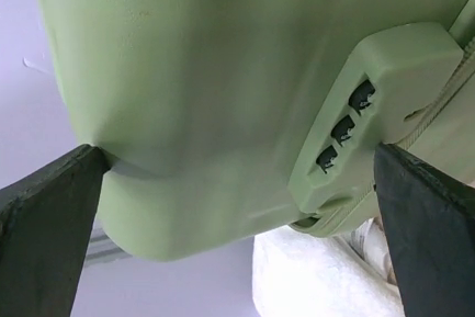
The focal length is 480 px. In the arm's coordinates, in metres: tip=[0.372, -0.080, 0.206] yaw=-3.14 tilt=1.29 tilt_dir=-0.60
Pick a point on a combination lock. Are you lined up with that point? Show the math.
Combination lock: pixel (362, 113)
Spot straight below the gripper: (237, 158)
Gap right in the picture ≈ 0.021 m
Gap up in the picture ≈ 0.018 m
Picture right, in the arm's axes = (cos(yaw), sin(yaw)) = (cos(-3.14), sin(-3.14)) = (-1.000, -0.002)
Picture up, in the arm's axes = (-sin(yaw), cos(yaw)) = (0.002, -1.000)
Move = gap right * picture right + gap up * picture up = 0.021 * (-1.000, -0.002) + 0.018 * (0.002, -1.000) = (-0.021, -0.018) m
Goal = tip + move = (0.372, -0.080) + (-0.021, -0.018) = (0.351, -0.098) m
Length of the move = sqrt((-0.021)^2 + (-0.018)^2) = 0.028 m
Lined up (within 0.02 m)? 0.028 >= 0.02, so no
